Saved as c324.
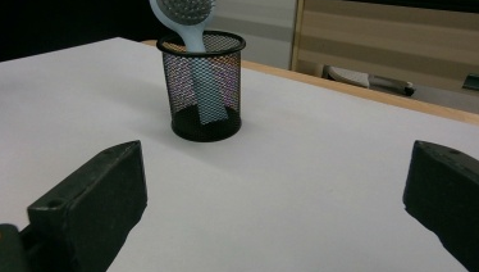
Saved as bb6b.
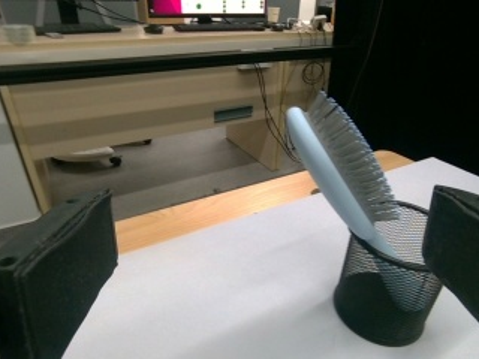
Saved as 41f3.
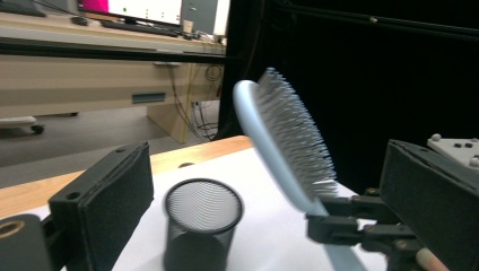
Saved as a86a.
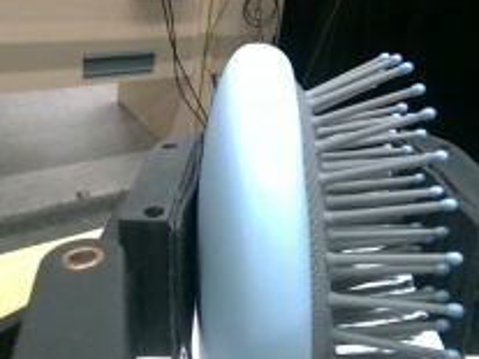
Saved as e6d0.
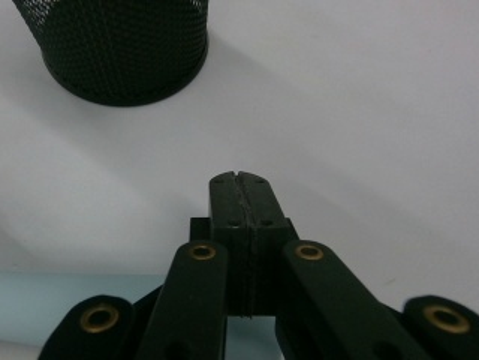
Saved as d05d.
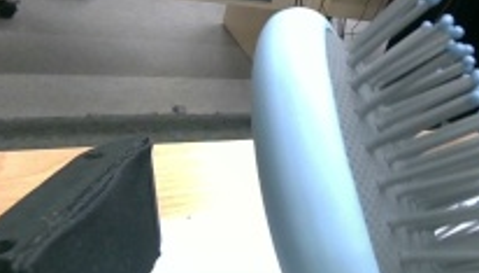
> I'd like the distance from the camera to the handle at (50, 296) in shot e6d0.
8.8 cm
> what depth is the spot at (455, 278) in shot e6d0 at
14.3 cm
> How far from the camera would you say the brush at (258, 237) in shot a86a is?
7.4 cm
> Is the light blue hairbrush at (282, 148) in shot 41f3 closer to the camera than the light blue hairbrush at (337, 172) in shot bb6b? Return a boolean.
true
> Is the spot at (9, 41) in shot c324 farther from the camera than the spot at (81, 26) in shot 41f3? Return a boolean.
false
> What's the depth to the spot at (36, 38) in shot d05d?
165.3 cm
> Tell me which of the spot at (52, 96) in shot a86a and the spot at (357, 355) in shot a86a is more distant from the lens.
the spot at (52, 96) in shot a86a
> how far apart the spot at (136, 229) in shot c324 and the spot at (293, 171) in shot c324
14.5 cm
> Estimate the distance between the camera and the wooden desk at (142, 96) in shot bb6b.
133.6 cm
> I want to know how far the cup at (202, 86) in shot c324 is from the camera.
27.3 cm
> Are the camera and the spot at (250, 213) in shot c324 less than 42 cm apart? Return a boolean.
true
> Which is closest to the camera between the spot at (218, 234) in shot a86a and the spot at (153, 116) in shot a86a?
the spot at (218, 234) in shot a86a
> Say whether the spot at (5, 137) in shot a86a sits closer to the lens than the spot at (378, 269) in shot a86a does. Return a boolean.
false
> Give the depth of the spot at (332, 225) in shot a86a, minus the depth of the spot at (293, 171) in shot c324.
-17.8 cm
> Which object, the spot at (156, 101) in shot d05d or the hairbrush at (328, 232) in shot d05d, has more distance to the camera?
the spot at (156, 101) in shot d05d
